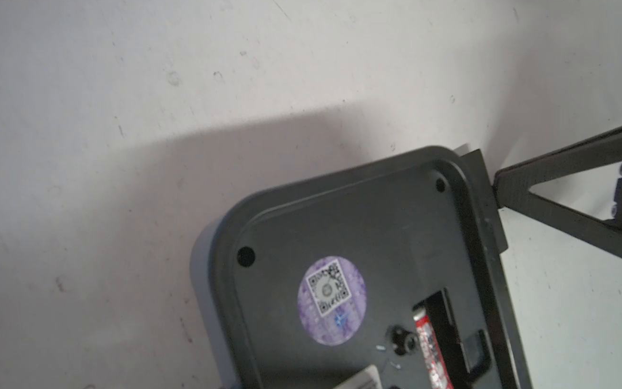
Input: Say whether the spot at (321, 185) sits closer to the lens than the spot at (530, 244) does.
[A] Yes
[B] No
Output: A
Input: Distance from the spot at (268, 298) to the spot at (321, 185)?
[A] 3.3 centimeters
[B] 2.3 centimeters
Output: A
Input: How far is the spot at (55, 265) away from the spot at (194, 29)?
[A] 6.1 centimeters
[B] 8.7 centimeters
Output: B
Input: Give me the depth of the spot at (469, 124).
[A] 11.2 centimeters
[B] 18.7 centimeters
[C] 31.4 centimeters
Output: B
